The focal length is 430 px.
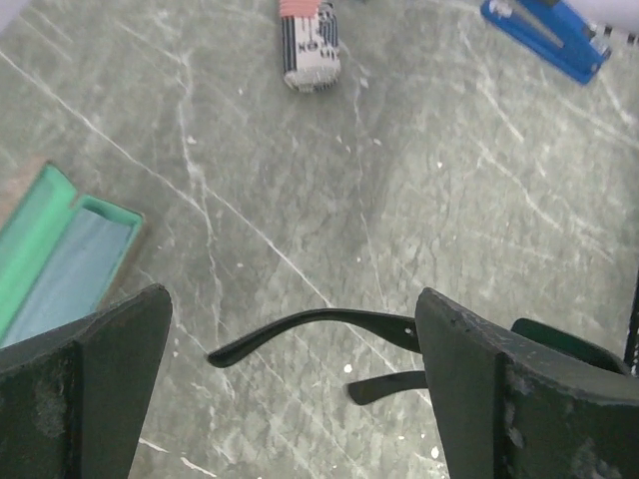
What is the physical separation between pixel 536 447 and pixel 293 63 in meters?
0.429

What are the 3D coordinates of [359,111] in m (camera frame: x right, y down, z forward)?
(0.043, -0.136, 0.459)

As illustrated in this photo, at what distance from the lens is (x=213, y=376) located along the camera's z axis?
35.5cm

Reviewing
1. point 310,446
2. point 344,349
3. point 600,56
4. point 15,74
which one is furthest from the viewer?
point 600,56

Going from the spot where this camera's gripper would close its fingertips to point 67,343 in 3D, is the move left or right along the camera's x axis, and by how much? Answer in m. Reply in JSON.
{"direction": "left", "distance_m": 0.043}

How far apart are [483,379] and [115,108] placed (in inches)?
17.98

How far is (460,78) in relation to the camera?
1.590ft

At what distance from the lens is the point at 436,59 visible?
493 mm

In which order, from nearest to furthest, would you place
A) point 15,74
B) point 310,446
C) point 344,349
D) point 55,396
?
point 55,396, point 310,446, point 344,349, point 15,74

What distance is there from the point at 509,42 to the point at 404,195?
248 millimetres

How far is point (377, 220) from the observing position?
0.416m

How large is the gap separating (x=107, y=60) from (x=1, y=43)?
118mm

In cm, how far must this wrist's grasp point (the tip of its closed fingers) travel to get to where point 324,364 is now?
23.4

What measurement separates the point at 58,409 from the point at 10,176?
1.365 feet

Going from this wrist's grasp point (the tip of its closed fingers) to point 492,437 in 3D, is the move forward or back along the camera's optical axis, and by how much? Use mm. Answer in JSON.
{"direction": "back", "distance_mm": 62}

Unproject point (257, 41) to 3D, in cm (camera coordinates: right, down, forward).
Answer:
(-7.0, -22.3, 48.2)

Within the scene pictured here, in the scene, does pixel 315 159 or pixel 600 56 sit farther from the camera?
pixel 600 56

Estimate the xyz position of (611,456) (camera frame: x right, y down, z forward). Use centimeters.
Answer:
(3.8, 2.8, 5.7)

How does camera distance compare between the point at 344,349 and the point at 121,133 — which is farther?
the point at 121,133

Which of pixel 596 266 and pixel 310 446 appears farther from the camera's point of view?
pixel 596 266

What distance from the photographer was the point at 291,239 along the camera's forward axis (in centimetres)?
40.2

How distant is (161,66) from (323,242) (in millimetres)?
265

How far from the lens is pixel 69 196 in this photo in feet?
1.227

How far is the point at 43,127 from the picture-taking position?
0.424 meters

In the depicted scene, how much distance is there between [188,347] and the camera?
14.23 inches

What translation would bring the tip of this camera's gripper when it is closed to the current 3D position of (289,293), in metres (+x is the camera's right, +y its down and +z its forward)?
(-0.017, 0.030, 0.235)

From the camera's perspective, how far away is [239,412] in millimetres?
347
